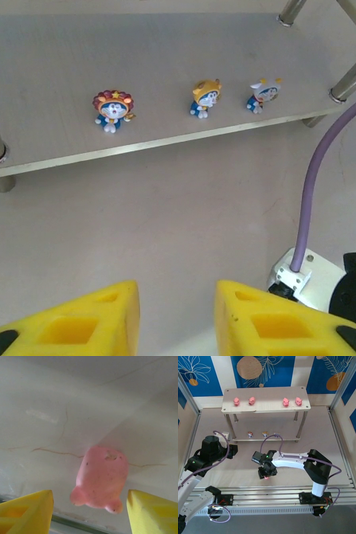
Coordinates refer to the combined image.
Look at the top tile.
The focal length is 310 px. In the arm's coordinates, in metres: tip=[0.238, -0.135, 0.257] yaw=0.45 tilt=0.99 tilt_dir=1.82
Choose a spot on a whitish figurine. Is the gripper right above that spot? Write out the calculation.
Whitish figurine: at (263, 95)
Going straight down, the gripper lands at: (104, 337)
Offset right in the image ≈ 0.154 m
Offset up in the image ≈ 0.254 m
Image right, in the arm's axes = (cos(yaw), sin(yaw)) = (cos(0.45), sin(0.45)) = (0.900, 0.435)
Image up, in the arm's axes = (-sin(yaw), cos(yaw)) = (-0.435, 0.900)
Move = offset right × image right + offset up × image up = 0.154 × (0.900, 0.435) + 0.254 × (-0.435, 0.900) = (0.028, 0.296) m
Goal = tip + move = (0.238, -0.135) + (0.028, 0.296) = (0.266, 0.161) m
Distance to move = √(0.028² + 0.296²) = 0.297 m
Lined up (within 0.02 m)? 0.297 ≥ 0.02, so no
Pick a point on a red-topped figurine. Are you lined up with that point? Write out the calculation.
Red-topped figurine: at (113, 110)
Going straight down, the gripper lands at: (104, 337)
Offset right in the image ≈ -0.018 m, after correcting for the viewing angle (in raw pixels, the point is right of the landing spot)
Offset up in the image ≈ 0.190 m
Image right, in the arm's axes = (cos(yaw), sin(yaw)) = (cos(0.45), sin(0.45)) = (0.900, 0.435)
Image up, in the arm's axes = (-sin(yaw), cos(yaw)) = (-0.435, 0.900)
Move = offset right × image right + offset up × image up = -0.018 × (0.900, 0.435) + 0.190 × (-0.435, 0.900) = (-0.099, 0.163) m
Goal = tip + move = (0.238, -0.135) + (-0.099, 0.163) = (0.139, 0.028) m
Distance to move = √((-0.099)² + 0.163²) = 0.191 m
Lined up (within 0.02 m)? 0.191 ≥ 0.02, so no
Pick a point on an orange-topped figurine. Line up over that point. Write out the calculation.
Orange-topped figurine: at (205, 98)
Going straight down, the gripper lands at: (104, 337)
Offset right in the image ≈ 0.078 m
Offset up in the image ≈ 0.229 m
Image right, in the arm's axes = (cos(yaw), sin(yaw)) = (cos(0.45), sin(0.45)) = (0.900, 0.435)
Image up, in the arm's axes = (-sin(yaw), cos(yaw)) = (-0.435, 0.900)
Move = offset right × image right + offset up × image up = 0.078 × (0.900, 0.435) + 0.229 × (-0.435, 0.900) = (-0.029, 0.240) m
Goal = tip + move = (0.238, -0.135) + (-0.029, 0.240) = (0.209, 0.105) m
Distance to move = √((-0.029)² + 0.240²) = 0.242 m
Lined up before moving (within 0.02 m)? 0.242 ≥ 0.02, so no
